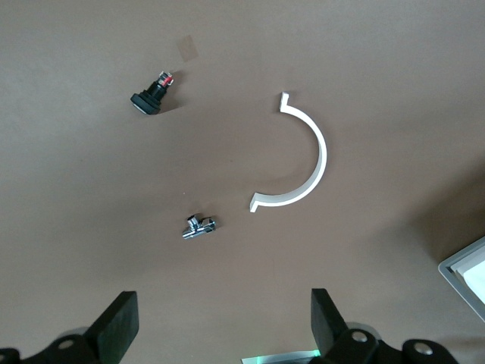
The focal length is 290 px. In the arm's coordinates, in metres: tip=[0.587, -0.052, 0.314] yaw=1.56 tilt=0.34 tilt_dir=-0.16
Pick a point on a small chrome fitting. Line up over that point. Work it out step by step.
Small chrome fitting: pixel (199, 225)
Spot straight below the gripper: (248, 139)
Gap right in the image ≈ -0.084 m
Gap up in the image ≈ -0.148 m
Image right, in the arm's axes = (cos(yaw), sin(yaw)) = (cos(1.56), sin(1.56)) = (0.011, 1.000)
Image up, in the arm's axes = (-sin(yaw), cos(yaw)) = (-1.000, 0.011)
Move = gap right · image right + gap up · image up = -0.084 · (0.011, 1.000) + (-0.148) · (-1.000, 0.011) = (0.147, -0.086) m
New position = tip + move = (0.587, -0.052) + (0.147, -0.086) = (0.734, -0.138) m
Length of the move = √(0.147² + (-0.086)²) = 0.170 m
Lined up already (within 0.02 m)? 0.170 ≥ 0.02, so no
